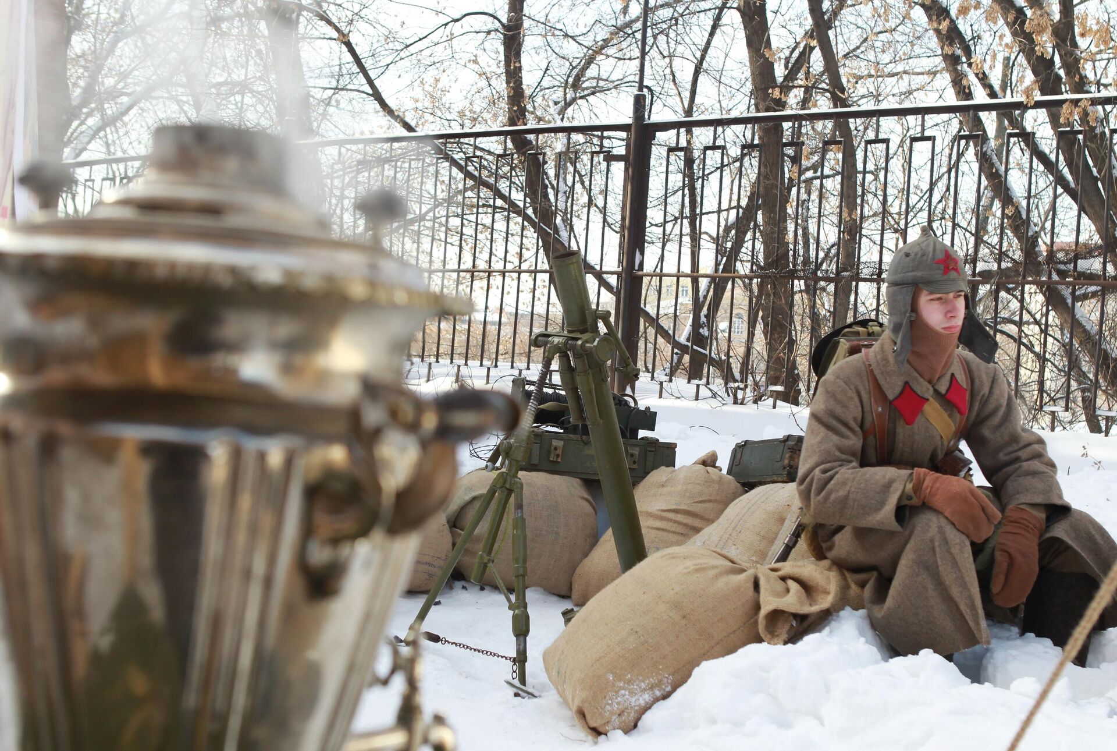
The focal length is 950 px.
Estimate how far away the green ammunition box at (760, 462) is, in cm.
469.1
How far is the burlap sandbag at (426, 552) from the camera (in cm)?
445.3
